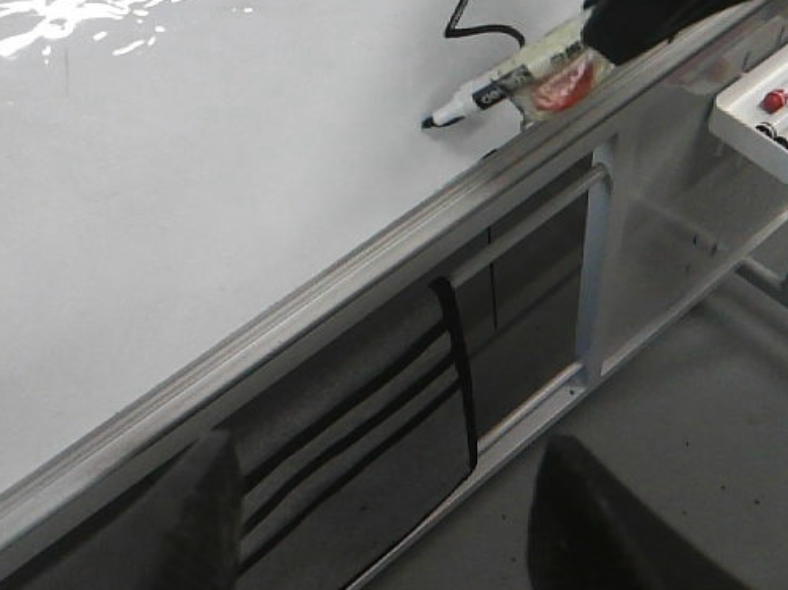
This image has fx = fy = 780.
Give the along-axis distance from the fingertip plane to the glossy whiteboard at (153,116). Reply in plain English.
Along the tool axis, the glossy whiteboard at (153,116) sits beyond the tool tip by 208 mm.
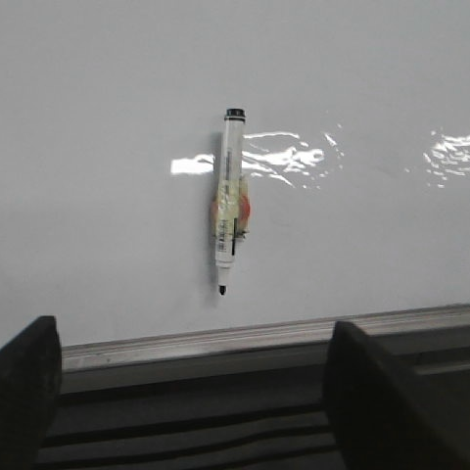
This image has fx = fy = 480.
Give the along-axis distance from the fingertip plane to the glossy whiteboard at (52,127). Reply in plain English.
Along the tool axis, the glossy whiteboard at (52,127) sits beyond the tool tip by 257 mm.
